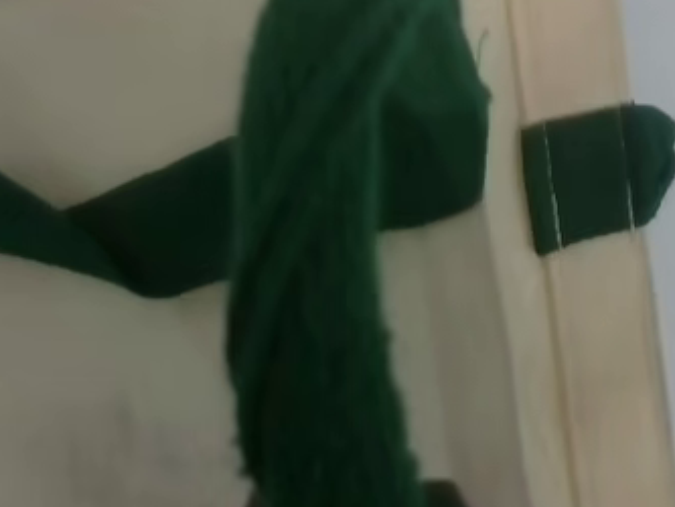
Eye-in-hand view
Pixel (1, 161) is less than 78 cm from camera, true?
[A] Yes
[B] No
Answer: A
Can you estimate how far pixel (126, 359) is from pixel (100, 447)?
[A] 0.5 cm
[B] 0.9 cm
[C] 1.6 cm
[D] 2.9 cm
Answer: D
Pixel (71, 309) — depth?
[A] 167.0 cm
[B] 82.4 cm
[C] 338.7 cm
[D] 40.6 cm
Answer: D
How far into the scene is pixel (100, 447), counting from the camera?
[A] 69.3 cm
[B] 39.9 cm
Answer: B
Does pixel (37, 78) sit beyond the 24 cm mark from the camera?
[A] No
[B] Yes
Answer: B
